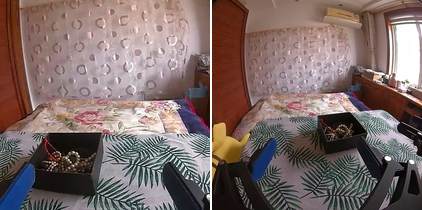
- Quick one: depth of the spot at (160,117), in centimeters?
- 116.1 centimeters
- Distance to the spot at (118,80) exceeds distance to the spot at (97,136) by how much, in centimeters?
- 180.9 centimeters
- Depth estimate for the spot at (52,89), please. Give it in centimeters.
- 227.0 centimeters
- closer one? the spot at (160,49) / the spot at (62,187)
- the spot at (62,187)
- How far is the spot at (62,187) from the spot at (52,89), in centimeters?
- 218.5 centimeters
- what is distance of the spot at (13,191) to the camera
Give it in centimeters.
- 6.3 centimeters
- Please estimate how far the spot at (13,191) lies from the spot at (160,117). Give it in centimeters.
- 119.7 centimeters
